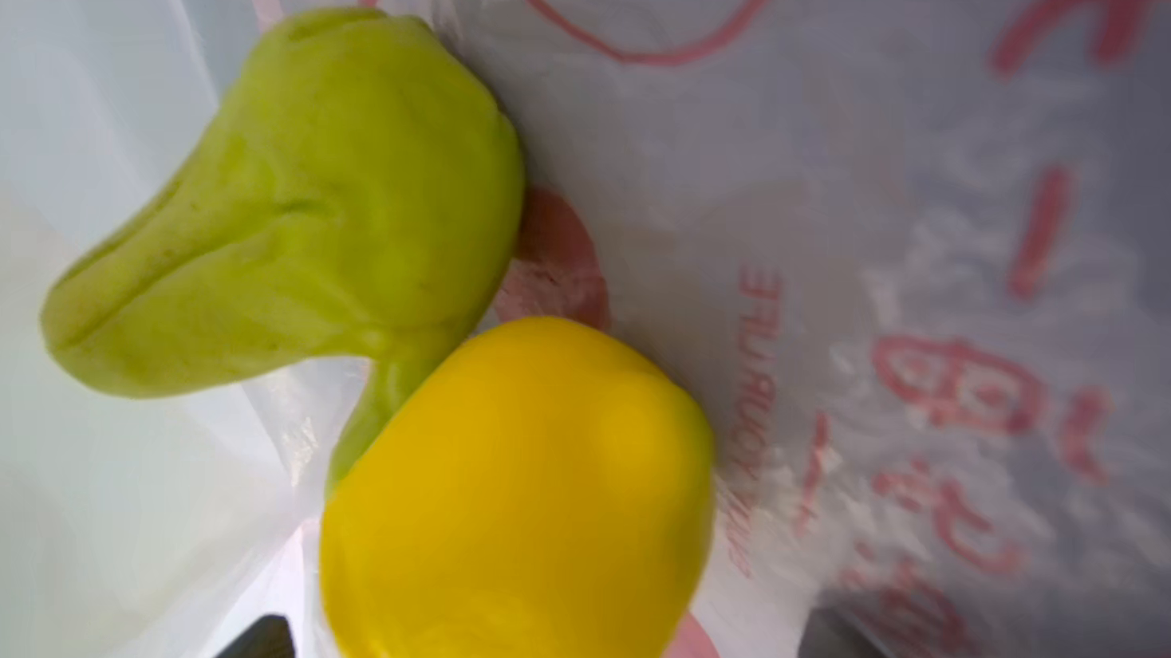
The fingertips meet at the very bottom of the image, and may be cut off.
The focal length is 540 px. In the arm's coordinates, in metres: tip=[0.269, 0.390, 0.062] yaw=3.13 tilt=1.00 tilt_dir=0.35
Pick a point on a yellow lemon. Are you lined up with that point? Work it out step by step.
Yellow lemon: at (518, 545)
Going straight down, the gripper lands at: (690, 517)
Offset right in the picture ~ -0.005 m
Offset up in the picture ~ 0.027 m (measured parallel to the ground, though from here the point appears below the landing spot)
Picture right, in the arm's axes = (cos(yaw), sin(yaw)) = (cos(3.13), sin(3.13)) = (-1.000, 0.012)
Picture up, in the arm's axes = (-sin(yaw), cos(yaw)) = (-0.012, -1.000)
Move = offset right * picture right + offset up * picture up = -0.005 * (-1.000, 0.012) + 0.027 * (-0.012, -1.000) = (0.005, -0.027) m
Target = tip + move = (0.269, 0.390) + (0.005, -0.027) = (0.274, 0.363) m
Distance to move = sqrt(0.005**2 + (-0.027)**2) = 0.027 m
Lined up (within 0.02 m)? 0.027 >= 0.02, so no
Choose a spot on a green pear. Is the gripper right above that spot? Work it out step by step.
Green pear: at (303, 206)
Going straight down, the gripper lands at: (690, 517)
Offset right in the picture ~ -0.060 m
Offset up in the picture ~ 0.054 m
Picture right, in the arm's axes = (cos(yaw), sin(yaw)) = (cos(3.13), sin(3.13)) = (-1.000, 0.012)
Picture up, in the arm's axes = (-sin(yaw), cos(yaw)) = (-0.012, -1.000)
Move = offset right * picture right + offset up * picture up = -0.060 * (-1.000, 0.012) + 0.054 * (-0.012, -1.000) = (0.059, -0.055) m
Target = tip + move = (0.269, 0.390) + (0.059, -0.055) = (0.328, 0.335) m
Distance to move = sqrt(0.059**2 + (-0.055)**2) = 0.081 m
Lined up (within 0.02 m)? 0.081 >= 0.02, so no
